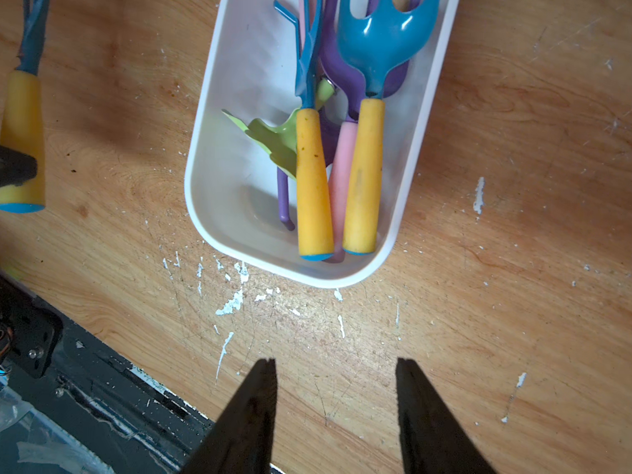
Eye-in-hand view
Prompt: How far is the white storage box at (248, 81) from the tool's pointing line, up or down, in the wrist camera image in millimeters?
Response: 79 millimeters up

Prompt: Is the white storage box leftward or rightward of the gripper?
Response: left

